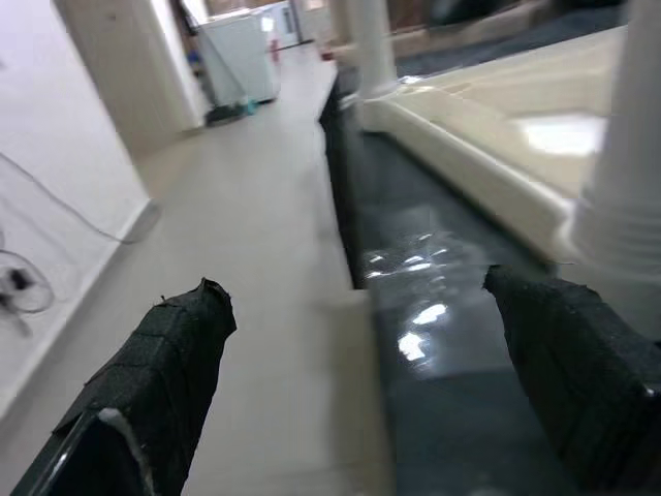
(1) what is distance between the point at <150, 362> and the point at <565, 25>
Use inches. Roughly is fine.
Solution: They're about 33 inches apart.
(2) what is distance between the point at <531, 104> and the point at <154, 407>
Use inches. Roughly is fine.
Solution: They're about 15 inches apart.
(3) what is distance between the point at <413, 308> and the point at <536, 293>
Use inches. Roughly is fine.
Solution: They're about 5 inches apart.
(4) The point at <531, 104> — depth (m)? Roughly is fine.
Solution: It's roughly 0.37 metres from the lens.
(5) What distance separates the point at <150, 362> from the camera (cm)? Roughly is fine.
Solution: About 7 centimetres.
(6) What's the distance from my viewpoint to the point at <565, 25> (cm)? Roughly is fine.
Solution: Looks like 70 centimetres.
